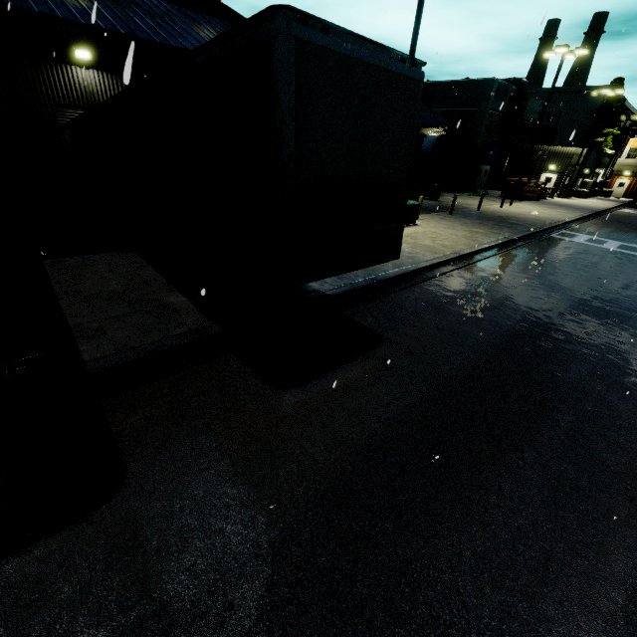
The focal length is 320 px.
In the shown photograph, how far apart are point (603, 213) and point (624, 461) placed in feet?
111

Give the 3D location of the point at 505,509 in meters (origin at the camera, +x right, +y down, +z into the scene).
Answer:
(2.15, 2.20, 3.67)

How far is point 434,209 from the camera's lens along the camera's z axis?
860 inches

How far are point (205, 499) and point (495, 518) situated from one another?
10.6ft

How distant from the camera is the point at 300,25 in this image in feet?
10.5

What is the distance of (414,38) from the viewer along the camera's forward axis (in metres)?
12.0

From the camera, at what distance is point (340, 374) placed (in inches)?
219

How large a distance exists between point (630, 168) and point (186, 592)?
6630 centimetres

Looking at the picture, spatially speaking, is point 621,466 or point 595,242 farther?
point 595,242

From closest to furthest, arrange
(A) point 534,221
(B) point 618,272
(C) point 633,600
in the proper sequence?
(C) point 633,600 < (B) point 618,272 < (A) point 534,221

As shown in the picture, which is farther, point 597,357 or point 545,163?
point 545,163

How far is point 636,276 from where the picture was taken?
12.3 m

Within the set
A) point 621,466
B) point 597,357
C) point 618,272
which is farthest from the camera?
point 618,272

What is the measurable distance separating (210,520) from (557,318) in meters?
9.22

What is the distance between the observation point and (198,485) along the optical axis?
3.62m

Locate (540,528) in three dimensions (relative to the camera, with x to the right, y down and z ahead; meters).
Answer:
(2.46, 2.31, 3.52)

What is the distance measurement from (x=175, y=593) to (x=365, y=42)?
608 centimetres

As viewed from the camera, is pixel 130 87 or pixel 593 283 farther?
pixel 593 283

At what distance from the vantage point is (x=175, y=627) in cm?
257

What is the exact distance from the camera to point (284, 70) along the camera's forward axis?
10.7 feet

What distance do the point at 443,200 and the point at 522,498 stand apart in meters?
26.8

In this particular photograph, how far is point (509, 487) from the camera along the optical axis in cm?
392

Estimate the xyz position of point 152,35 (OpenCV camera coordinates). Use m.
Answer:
(-5.14, -8.78, 9.88)
